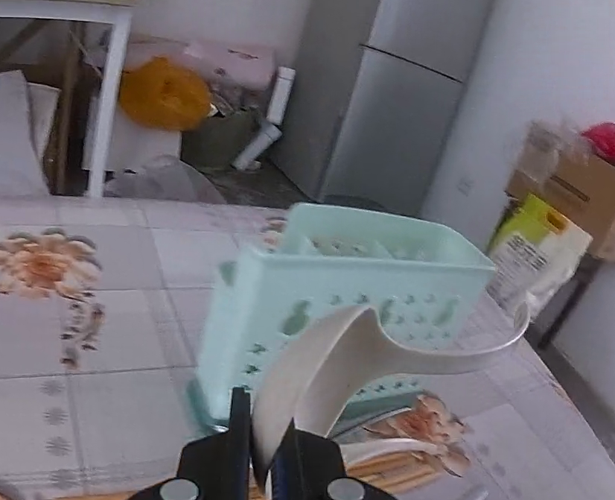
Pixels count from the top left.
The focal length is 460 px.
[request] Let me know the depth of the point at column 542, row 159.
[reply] Close to 134 cm.
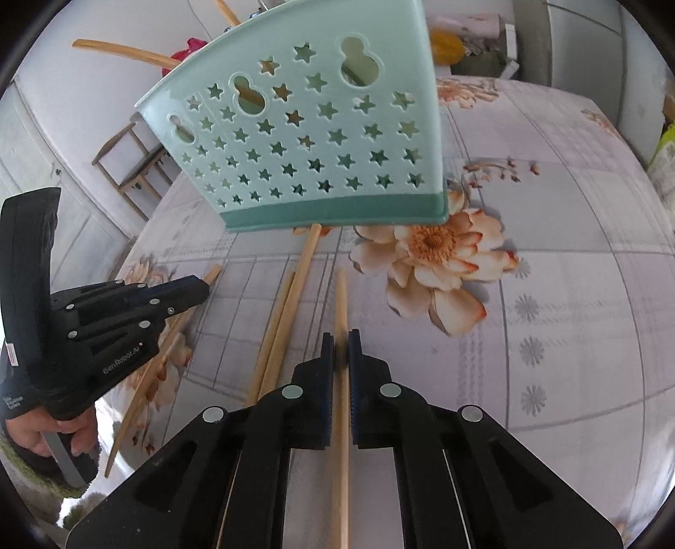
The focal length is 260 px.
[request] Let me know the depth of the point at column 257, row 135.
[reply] Close to 12 cm.
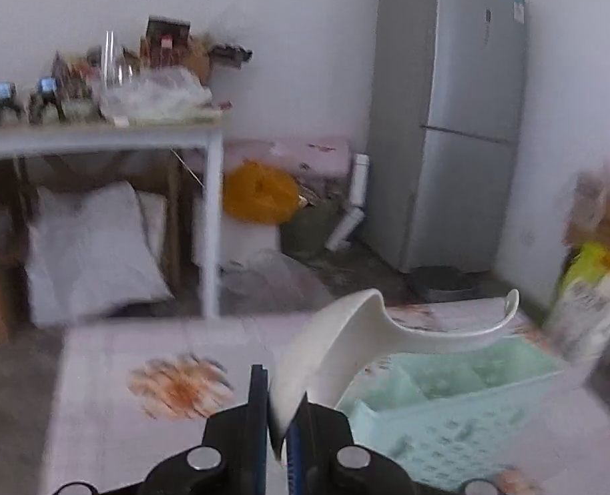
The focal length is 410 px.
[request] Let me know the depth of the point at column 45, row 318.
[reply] Close to 122 cm.
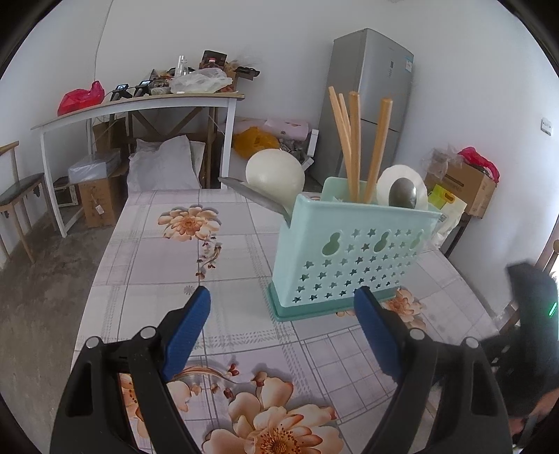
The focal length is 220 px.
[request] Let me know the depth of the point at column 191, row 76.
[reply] Close to 68 cm.
